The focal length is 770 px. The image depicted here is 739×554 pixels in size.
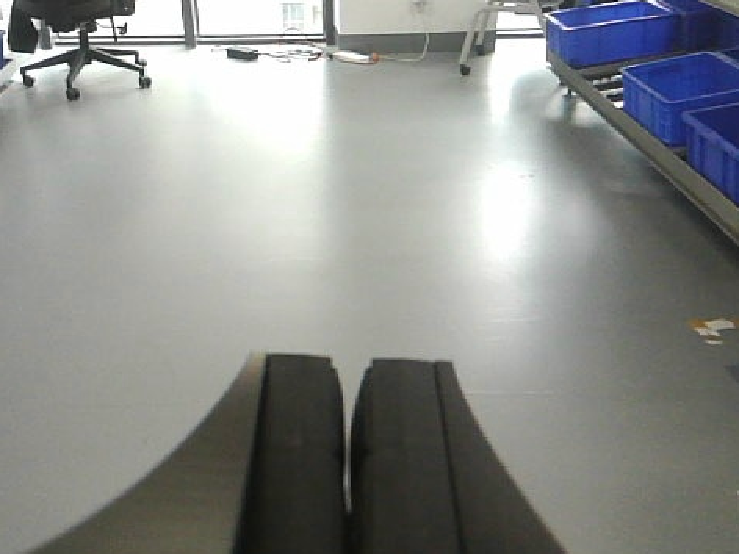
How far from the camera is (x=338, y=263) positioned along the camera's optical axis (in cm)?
217.8

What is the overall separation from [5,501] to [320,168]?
1693 millimetres

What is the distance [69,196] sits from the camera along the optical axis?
2598mm

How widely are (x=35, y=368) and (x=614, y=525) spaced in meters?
1.252

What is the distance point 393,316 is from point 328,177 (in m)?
0.940

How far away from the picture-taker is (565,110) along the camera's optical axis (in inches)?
133.57

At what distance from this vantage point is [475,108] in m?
3.429

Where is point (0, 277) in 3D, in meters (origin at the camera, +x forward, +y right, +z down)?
(2.109, -1.024, 0.003)

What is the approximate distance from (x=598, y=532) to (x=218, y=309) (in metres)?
1.042

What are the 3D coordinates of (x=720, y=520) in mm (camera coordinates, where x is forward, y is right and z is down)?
(1382, 596, 413)

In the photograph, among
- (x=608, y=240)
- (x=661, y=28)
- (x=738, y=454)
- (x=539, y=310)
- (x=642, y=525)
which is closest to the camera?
(x=642, y=525)

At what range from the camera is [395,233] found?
233.9 centimetres

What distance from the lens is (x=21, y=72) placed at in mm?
3786

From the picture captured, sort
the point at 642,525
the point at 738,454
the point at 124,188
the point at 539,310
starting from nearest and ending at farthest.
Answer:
the point at 642,525 < the point at 738,454 < the point at 539,310 < the point at 124,188

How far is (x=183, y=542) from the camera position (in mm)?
74

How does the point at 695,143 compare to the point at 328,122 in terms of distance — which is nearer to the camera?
the point at 695,143

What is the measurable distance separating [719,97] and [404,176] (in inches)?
39.80

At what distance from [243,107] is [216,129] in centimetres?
31.6

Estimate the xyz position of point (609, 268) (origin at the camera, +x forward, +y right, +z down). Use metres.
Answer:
(2.162, 0.655, -0.025)

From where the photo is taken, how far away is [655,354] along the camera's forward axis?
1807 mm

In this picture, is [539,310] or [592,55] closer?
[539,310]

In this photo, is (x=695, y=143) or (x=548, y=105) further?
(x=548, y=105)

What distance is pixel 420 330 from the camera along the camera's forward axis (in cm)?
188.1
